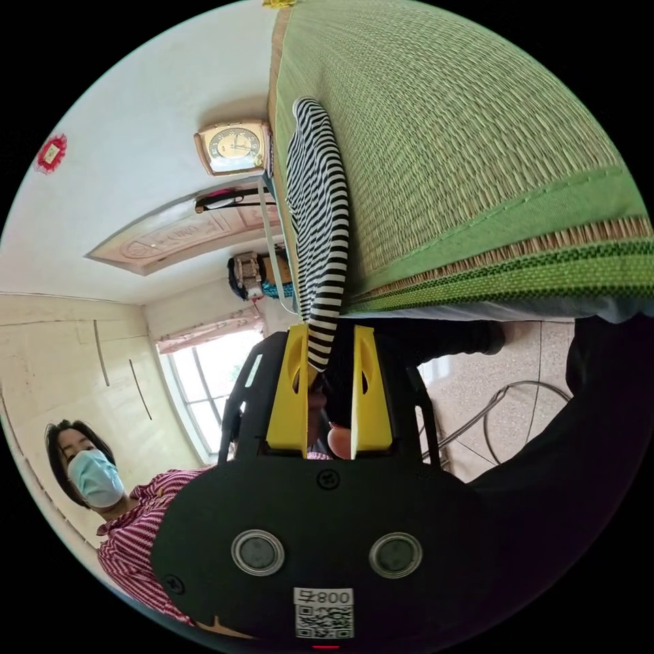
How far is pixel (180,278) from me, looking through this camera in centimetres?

roughly 197.8 centimeters

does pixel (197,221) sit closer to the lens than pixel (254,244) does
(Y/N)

Y

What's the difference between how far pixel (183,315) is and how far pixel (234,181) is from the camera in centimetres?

roughly 155.8 centimeters

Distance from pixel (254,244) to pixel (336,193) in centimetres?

roughly 205.7 centimeters

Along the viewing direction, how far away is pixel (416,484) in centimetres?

roughly 4.1 centimeters

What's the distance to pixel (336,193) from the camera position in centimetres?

roughly 12.3 centimeters

